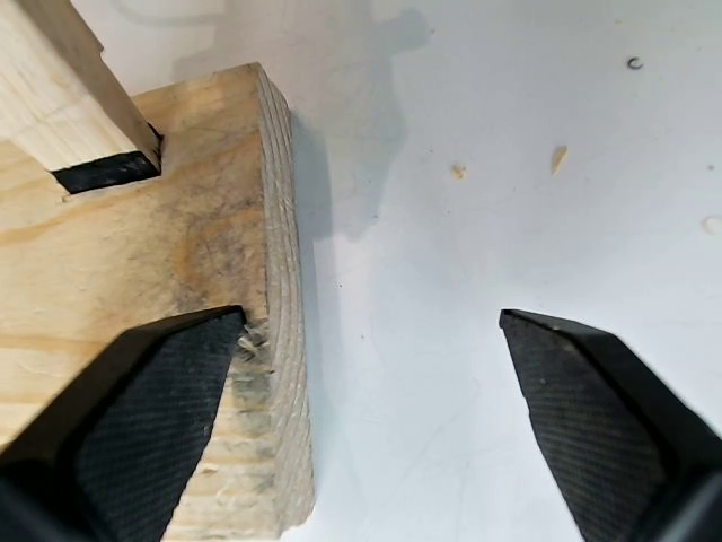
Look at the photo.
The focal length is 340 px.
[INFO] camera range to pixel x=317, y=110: 15 centimeters
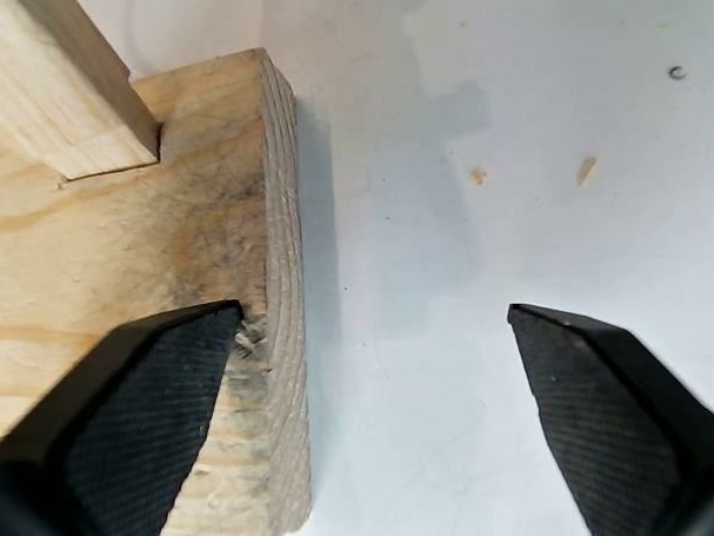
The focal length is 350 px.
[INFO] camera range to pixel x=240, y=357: 10 centimeters
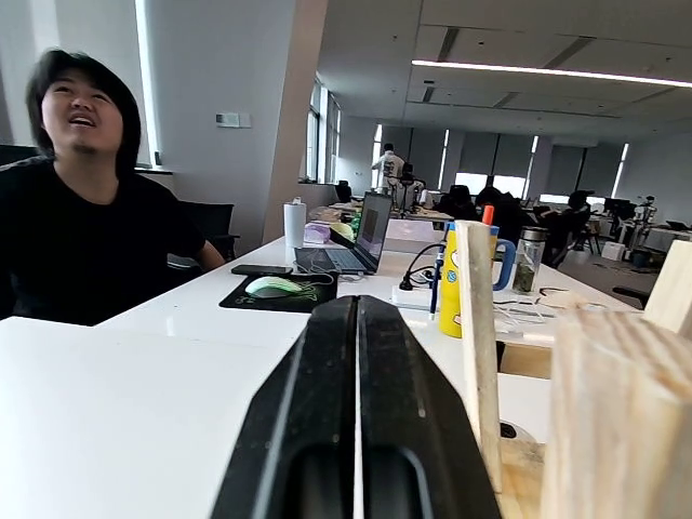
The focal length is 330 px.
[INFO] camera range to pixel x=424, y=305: 73 centimeters
